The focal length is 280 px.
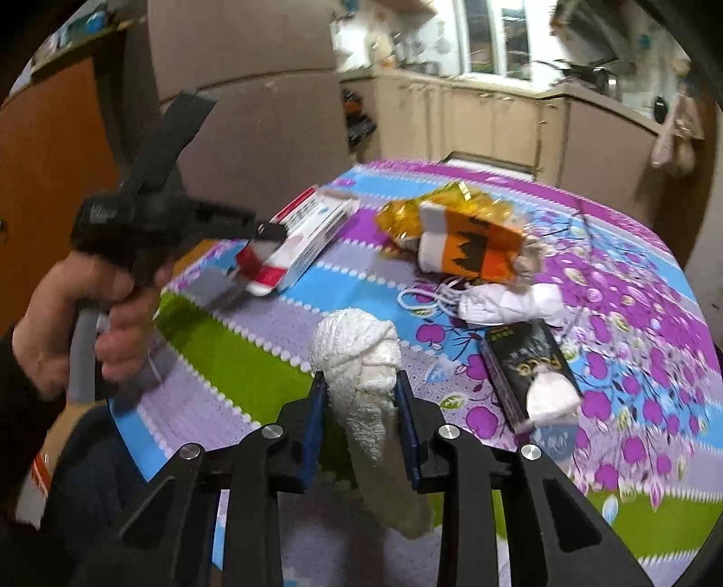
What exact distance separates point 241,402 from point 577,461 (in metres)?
0.20

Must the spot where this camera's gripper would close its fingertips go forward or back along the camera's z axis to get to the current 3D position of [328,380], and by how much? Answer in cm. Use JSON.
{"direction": "back", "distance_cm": 2.1}

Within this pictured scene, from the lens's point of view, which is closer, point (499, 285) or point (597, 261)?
point (499, 285)

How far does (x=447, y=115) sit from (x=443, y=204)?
2.39 meters

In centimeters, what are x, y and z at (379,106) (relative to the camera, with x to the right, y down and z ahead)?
(8.1, -90.6, 101.0)

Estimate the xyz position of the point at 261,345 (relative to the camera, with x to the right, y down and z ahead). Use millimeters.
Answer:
(-71, 27, 188)

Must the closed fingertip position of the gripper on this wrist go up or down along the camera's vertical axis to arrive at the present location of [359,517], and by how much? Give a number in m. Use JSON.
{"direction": "down", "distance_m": 0.062}

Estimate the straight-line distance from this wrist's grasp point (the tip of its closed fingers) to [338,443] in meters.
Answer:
0.04

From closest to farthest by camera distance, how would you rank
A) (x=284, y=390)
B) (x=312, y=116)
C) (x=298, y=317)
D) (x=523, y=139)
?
(x=284, y=390)
(x=298, y=317)
(x=312, y=116)
(x=523, y=139)

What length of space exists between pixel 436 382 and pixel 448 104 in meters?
2.50

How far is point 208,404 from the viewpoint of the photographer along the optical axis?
0.510 ft

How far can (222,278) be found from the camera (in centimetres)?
25.5

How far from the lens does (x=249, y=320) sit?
0.21 m

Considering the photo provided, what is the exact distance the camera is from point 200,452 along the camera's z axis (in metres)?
0.06

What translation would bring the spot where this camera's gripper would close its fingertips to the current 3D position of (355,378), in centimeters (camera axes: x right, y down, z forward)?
(-0.3, -0.9, -2.3)

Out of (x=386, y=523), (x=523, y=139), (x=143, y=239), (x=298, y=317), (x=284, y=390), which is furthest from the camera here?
(x=523, y=139)

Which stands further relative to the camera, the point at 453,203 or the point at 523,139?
the point at 523,139

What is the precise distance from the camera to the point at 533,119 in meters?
1.61

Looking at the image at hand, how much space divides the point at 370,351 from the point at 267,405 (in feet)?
0.27

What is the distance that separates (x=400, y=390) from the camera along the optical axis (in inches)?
4.02

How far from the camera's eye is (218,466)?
0.204 feet

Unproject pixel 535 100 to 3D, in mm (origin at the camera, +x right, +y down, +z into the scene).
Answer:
(1458, -1741, 1471)

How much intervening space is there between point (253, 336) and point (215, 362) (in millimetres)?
36

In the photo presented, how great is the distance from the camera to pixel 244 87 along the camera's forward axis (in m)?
0.43

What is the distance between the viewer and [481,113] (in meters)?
1.84

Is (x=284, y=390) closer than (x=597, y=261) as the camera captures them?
Yes
